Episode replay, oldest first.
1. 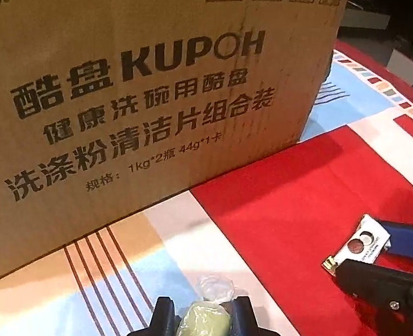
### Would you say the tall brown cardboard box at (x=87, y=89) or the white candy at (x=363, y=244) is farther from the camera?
The white candy

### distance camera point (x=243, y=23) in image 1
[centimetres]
11.4 centimeters

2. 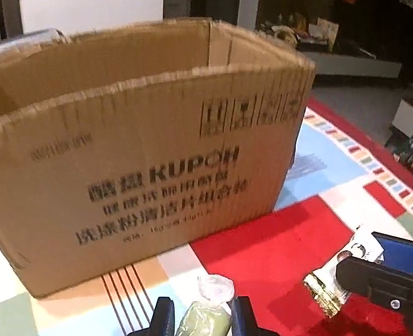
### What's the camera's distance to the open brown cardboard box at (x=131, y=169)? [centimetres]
17.2 centimeters

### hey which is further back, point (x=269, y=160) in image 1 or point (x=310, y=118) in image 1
Point (x=310, y=118) in image 1

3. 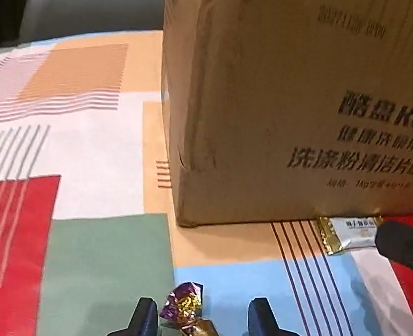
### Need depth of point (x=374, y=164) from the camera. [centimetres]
15.8 centimeters

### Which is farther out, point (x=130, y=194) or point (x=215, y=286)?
Point (x=130, y=194)

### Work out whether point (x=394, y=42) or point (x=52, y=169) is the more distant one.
Point (x=52, y=169)

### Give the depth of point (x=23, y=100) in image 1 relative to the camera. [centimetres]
8.4 centimeters

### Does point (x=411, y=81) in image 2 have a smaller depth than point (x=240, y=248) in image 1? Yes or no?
No

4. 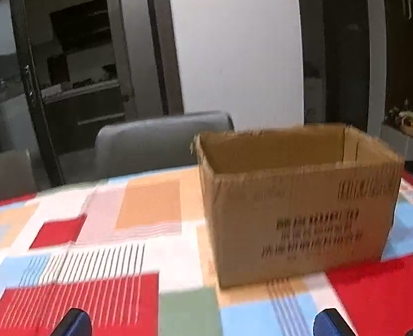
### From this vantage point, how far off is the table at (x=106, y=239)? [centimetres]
47.6 centimeters

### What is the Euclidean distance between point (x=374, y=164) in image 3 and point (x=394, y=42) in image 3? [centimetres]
7.6 centimeters

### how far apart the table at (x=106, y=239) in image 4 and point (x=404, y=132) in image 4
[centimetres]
232.4 centimeters

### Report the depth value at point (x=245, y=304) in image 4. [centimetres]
32.1 centimeters

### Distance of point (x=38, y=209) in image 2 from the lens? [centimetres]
15.1 centimeters

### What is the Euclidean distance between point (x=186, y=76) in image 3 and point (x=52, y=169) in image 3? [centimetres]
13.2 centimeters

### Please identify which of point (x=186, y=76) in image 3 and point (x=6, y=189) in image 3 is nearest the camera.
Point (x=186, y=76) in image 3

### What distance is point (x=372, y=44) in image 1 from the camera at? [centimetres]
273.6 centimeters

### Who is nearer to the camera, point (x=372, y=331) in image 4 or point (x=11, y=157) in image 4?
Point (x=372, y=331) in image 4

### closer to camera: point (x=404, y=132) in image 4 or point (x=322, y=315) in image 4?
Point (x=322, y=315) in image 4

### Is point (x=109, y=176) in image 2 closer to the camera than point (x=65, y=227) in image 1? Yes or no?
No

